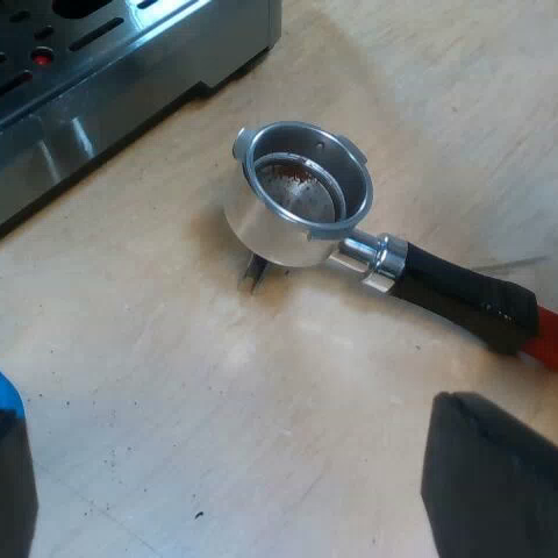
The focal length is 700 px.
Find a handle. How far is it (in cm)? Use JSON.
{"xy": [495, 308], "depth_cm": 32.6}
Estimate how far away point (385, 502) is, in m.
0.29
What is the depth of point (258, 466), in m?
0.29
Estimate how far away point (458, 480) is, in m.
0.11
